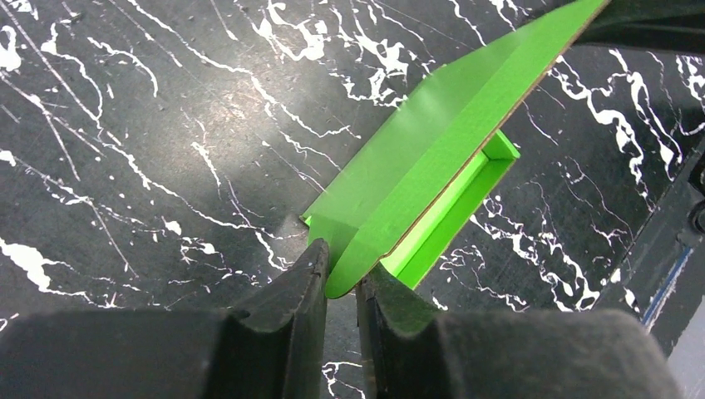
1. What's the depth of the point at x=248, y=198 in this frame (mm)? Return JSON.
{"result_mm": 211}
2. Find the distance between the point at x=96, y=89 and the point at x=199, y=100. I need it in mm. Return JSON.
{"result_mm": 50}
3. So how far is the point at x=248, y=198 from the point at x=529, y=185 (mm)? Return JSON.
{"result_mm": 213}
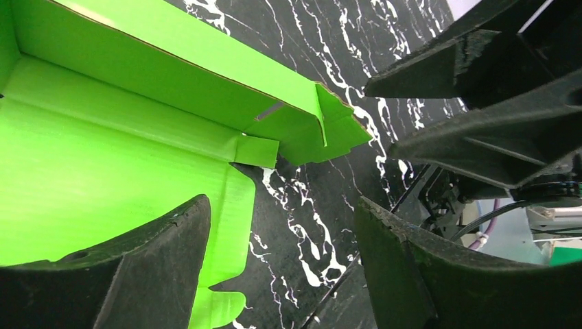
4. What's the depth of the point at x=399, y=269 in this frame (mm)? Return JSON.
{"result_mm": 92}
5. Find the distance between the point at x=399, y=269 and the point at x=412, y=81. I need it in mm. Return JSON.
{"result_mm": 136}
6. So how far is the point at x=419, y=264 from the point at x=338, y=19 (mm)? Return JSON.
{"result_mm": 294}
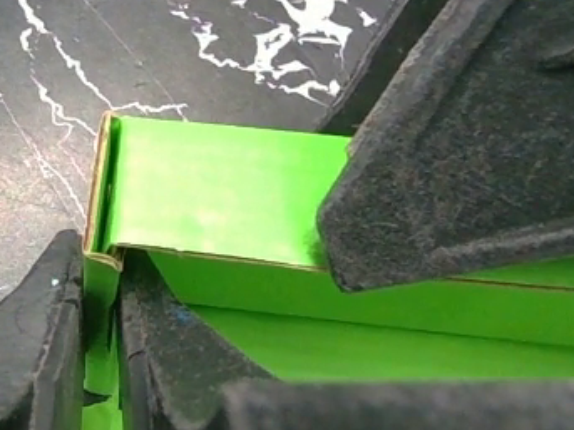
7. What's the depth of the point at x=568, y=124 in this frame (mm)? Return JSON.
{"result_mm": 90}
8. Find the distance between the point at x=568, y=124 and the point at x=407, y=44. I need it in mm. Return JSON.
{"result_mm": 42}
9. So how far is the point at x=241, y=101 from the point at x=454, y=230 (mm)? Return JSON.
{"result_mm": 120}
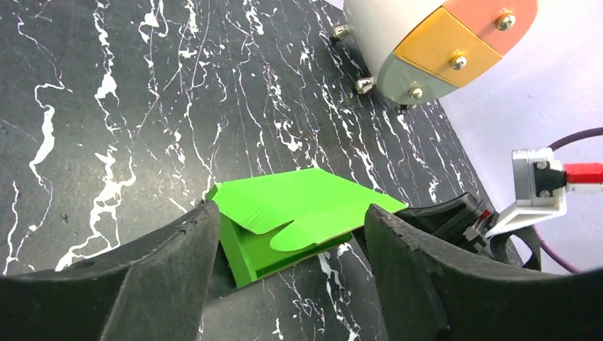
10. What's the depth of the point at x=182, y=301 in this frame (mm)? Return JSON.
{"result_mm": 103}
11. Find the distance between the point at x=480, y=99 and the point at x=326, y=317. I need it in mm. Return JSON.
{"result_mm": 687}
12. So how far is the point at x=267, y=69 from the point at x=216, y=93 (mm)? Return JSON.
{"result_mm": 100}
